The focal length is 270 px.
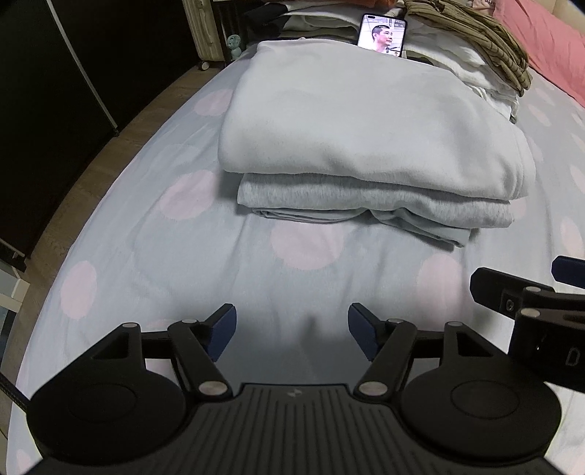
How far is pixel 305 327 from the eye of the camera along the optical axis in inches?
8.55

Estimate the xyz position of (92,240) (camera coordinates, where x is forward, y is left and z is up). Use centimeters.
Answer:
(26.6, 25.3, 0.4)

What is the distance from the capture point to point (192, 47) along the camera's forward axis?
1298mm

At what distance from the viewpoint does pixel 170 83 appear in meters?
1.32

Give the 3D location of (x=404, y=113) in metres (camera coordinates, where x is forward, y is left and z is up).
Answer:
(0.200, -0.092, 0.111)

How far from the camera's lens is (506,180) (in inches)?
6.49

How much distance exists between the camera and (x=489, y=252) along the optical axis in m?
0.23

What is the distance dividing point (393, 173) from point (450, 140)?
6.4 centimetres

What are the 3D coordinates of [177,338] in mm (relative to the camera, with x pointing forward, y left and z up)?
(85, 42, -33)

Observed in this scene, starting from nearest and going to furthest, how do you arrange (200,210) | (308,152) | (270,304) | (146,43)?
(308,152) → (270,304) → (200,210) → (146,43)

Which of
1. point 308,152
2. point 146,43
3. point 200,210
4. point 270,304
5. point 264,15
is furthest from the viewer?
point 146,43

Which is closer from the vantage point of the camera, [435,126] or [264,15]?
[435,126]

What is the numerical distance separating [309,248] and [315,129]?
10.5cm

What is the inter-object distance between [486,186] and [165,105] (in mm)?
1551

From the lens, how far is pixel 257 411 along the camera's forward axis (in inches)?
2.07

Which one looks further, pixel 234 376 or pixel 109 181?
pixel 109 181

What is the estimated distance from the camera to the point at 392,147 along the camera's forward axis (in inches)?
7.34

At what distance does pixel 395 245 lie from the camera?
0.24 meters

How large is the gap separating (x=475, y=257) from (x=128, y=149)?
1.42m

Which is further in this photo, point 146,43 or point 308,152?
point 146,43

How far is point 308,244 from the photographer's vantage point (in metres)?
0.25

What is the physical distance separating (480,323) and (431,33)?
368 millimetres

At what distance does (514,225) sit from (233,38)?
148.4 cm
